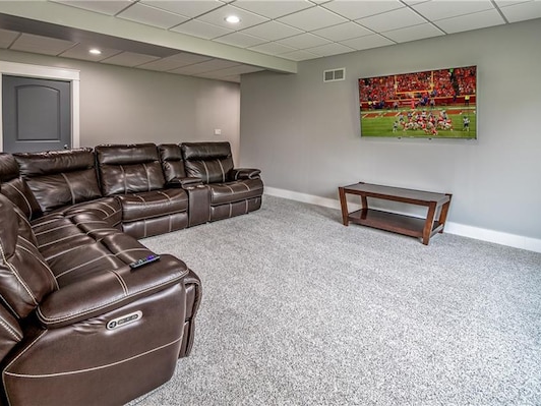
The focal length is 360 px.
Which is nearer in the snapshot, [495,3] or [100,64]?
[495,3]

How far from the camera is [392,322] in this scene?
2356 mm

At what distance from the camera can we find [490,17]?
3576 mm

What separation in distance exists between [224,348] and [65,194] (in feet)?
8.46

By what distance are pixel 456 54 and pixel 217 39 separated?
2929mm

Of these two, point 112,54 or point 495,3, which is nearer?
point 495,3

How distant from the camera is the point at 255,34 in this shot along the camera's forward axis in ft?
14.3

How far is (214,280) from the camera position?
2.93 meters

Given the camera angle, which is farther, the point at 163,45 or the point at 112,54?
the point at 112,54

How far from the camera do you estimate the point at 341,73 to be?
5368 mm

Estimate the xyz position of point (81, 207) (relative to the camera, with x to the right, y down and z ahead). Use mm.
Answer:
(-1799, 39, 3452)

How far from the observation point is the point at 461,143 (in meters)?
4.24

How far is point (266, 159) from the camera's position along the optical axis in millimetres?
6728

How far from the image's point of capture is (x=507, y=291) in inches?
112

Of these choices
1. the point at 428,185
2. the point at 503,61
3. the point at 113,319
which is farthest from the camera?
the point at 428,185

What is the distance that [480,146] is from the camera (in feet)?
13.4

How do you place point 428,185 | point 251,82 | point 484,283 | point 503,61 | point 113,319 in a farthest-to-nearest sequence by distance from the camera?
point 251,82 > point 428,185 > point 503,61 > point 484,283 > point 113,319

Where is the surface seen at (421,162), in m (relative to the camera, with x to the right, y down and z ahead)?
(1.95, -0.53, 4.61)

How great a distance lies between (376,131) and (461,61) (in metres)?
1.28

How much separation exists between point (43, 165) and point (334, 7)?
3220 mm

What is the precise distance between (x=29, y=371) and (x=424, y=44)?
4.91 meters

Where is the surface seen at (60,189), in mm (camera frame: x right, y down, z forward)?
(-2092, -132, 3609)

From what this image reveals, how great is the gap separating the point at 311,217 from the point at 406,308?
265 centimetres
